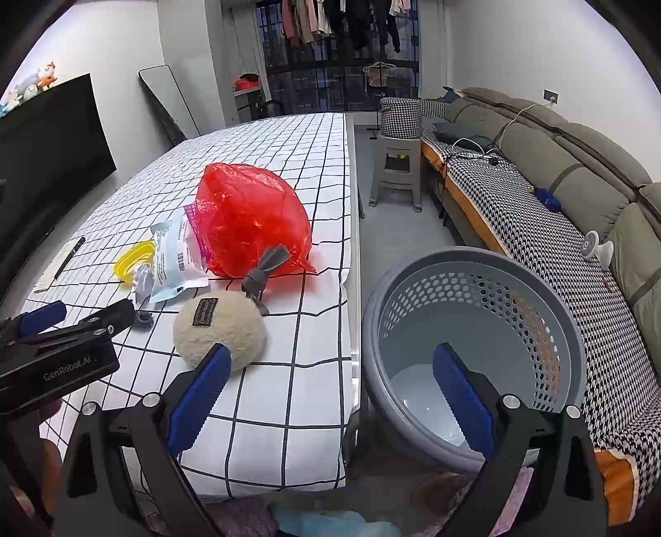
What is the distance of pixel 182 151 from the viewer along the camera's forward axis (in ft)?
2.550

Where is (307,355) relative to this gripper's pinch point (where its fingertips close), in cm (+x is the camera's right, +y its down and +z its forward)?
(-1.9, 1.9, 5.6)

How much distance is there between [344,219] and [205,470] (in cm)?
28.9

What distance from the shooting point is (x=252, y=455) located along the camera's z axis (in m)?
0.135

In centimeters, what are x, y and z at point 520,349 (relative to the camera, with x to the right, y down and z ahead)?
(27.2, 9.6, 28.3)

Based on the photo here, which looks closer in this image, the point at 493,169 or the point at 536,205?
the point at 536,205

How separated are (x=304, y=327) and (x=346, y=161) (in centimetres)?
37.0

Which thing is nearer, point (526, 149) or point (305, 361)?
point (305, 361)

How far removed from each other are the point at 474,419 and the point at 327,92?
13.182 ft

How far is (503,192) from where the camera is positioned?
0.912m

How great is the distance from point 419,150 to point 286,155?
123.4cm

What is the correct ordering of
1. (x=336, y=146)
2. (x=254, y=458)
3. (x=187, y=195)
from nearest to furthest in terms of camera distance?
(x=254, y=458) → (x=187, y=195) → (x=336, y=146)

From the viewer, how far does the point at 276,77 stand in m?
2.719

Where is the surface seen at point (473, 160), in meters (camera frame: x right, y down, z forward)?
(0.824, -0.713, 1.188)

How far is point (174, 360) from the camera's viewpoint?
18.7 centimetres

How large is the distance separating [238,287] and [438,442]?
22.5 cm

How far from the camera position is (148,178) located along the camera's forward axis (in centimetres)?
61.8

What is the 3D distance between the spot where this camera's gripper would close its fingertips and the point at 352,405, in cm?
5.3

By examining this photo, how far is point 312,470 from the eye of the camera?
5.23 inches

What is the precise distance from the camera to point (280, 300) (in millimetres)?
226

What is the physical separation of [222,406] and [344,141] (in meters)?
0.594

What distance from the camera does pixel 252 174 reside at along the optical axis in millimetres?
194

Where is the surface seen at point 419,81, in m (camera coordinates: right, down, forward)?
(1.256, -2.889, 2.640)

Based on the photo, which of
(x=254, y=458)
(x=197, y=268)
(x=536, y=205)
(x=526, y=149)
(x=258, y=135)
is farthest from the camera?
(x=526, y=149)

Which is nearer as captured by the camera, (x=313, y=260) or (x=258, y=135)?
(x=313, y=260)

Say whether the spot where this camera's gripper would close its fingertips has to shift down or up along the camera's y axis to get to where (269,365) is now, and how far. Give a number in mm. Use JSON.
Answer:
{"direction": "down", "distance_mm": 27}

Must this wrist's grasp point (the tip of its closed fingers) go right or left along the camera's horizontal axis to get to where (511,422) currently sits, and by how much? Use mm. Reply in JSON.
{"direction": "right", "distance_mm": 53}
